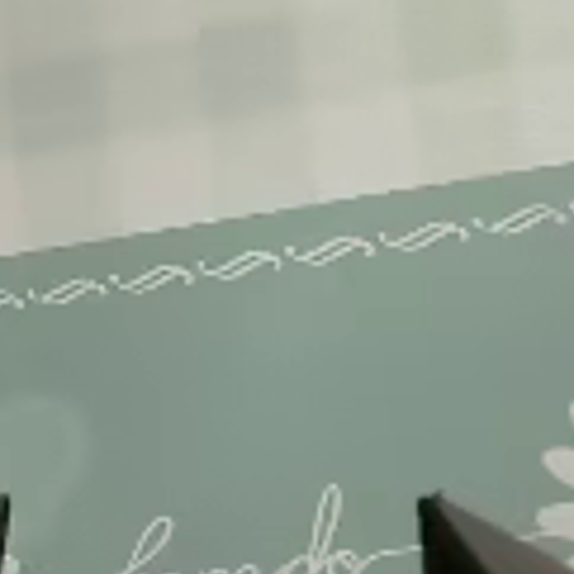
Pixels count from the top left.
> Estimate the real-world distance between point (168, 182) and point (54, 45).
They're about 7.8 centimeters apart.
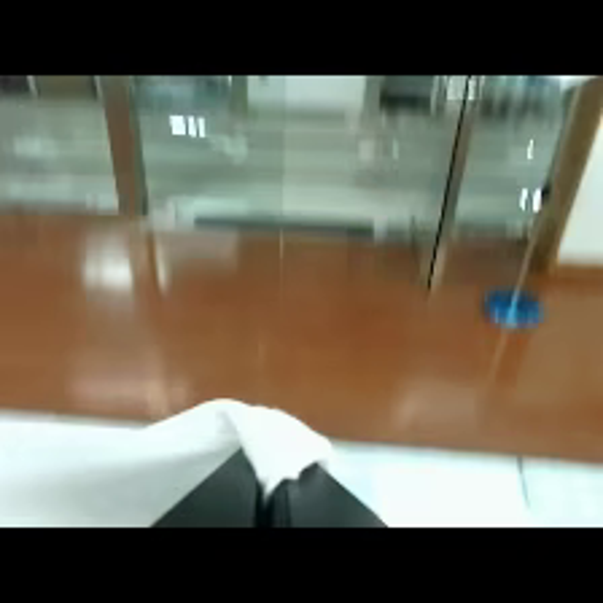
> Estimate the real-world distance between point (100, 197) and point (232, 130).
They're about 43.0 centimeters apart.
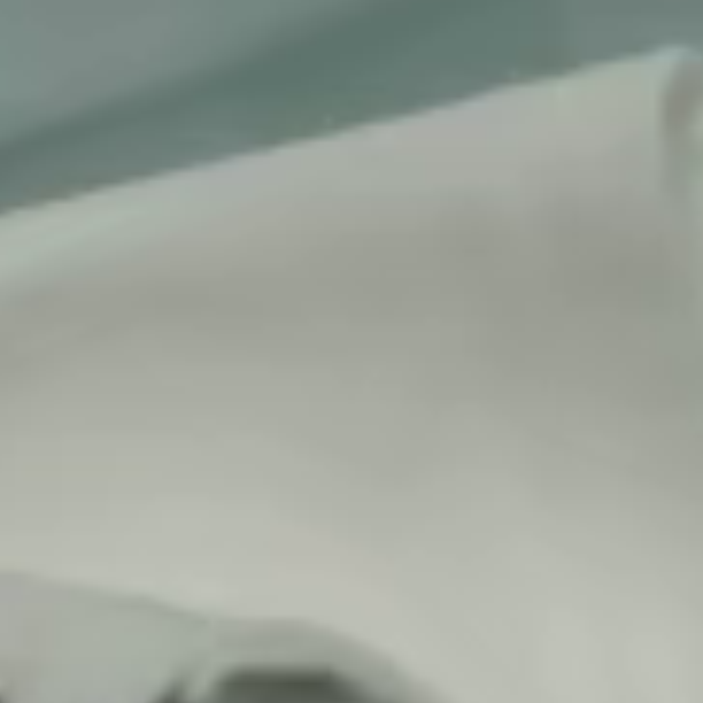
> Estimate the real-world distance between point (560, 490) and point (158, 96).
They're about 7.0 centimeters apart.
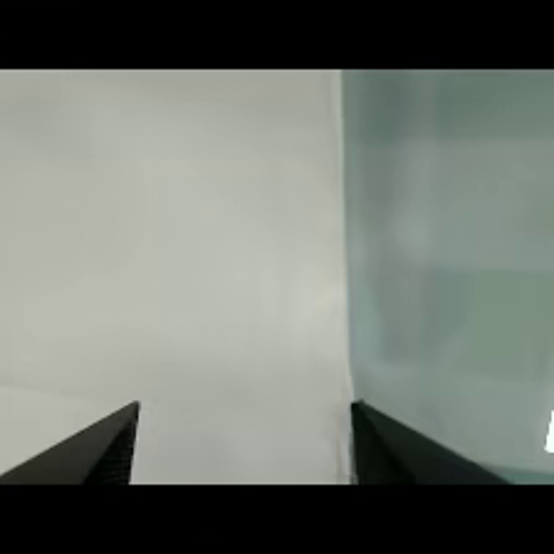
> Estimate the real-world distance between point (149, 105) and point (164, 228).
They're about 4.8 centimeters apart.
